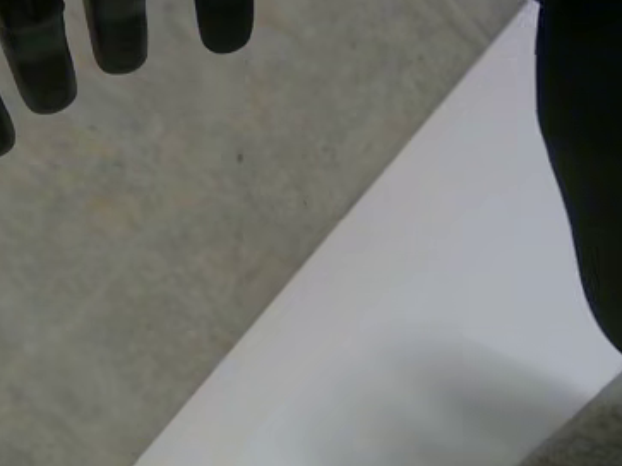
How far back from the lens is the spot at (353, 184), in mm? 583 millimeters.
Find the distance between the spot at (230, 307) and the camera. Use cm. 56.8 centimeters.
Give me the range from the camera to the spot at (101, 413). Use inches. 21.6 inches.
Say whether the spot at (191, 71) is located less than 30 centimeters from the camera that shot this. No.
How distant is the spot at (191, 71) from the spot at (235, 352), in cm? 22.9 centimeters.
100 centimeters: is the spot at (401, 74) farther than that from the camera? No.
